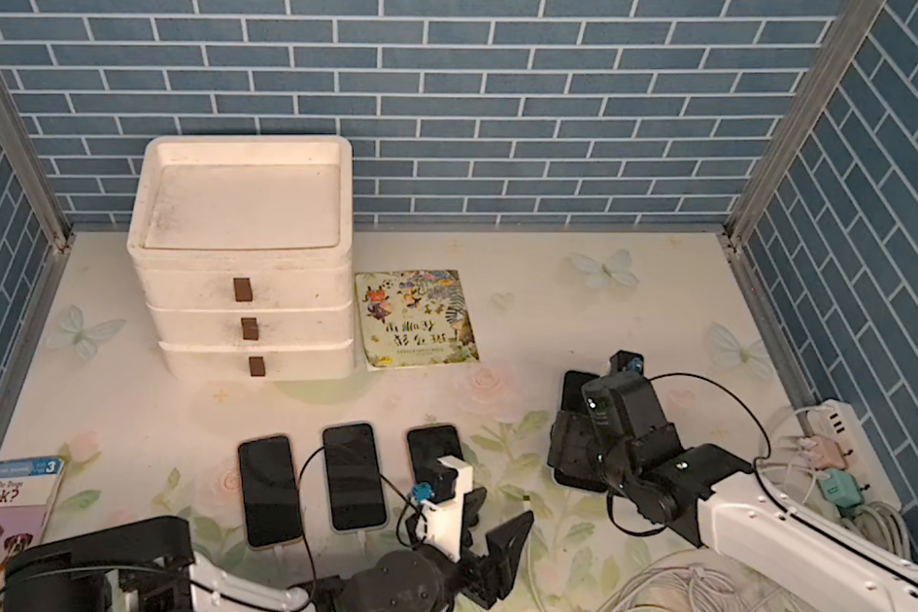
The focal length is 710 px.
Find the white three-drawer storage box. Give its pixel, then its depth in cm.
(241, 250), 86.4 cm
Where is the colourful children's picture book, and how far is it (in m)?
(413, 319), 1.107 m
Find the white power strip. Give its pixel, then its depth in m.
(838, 422), 0.978 m
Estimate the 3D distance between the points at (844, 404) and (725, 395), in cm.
35.7
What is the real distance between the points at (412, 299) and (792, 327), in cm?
60.9
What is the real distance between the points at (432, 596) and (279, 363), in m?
0.471
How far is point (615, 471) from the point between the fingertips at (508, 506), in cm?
12.1
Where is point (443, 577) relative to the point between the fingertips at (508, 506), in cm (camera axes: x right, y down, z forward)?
-7.8, 4.1, -8.5
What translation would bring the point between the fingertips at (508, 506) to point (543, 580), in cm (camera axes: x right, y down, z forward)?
6.1, 12.0, 10.2
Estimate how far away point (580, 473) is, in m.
0.796
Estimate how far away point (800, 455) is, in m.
0.938
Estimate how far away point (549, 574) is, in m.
0.863
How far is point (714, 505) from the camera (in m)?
0.582
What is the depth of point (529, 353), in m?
1.077
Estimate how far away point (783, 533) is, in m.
0.541
